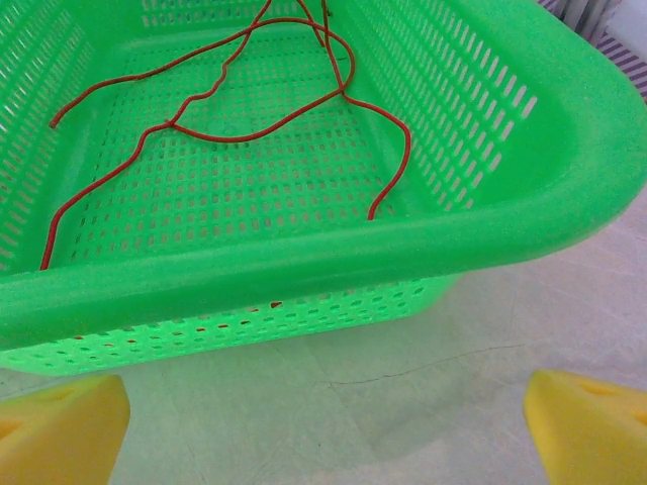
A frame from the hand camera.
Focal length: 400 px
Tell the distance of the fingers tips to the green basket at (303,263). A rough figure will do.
That's about 3 centimetres.
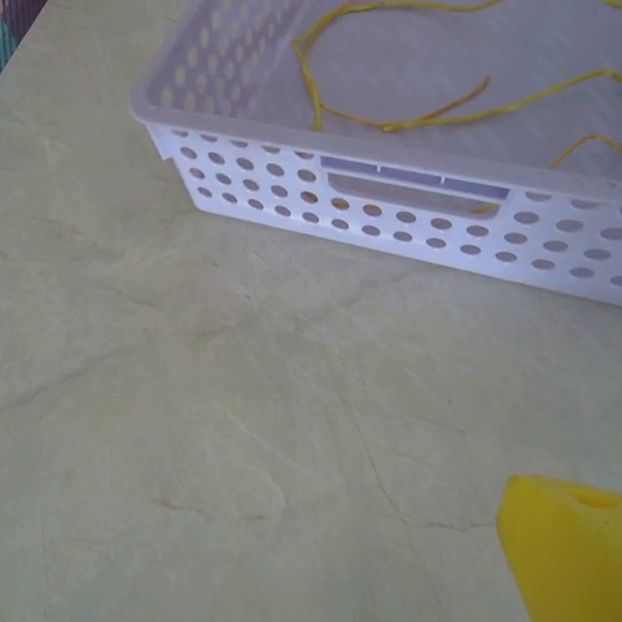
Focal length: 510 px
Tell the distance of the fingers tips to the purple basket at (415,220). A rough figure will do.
That's about 17 centimetres.
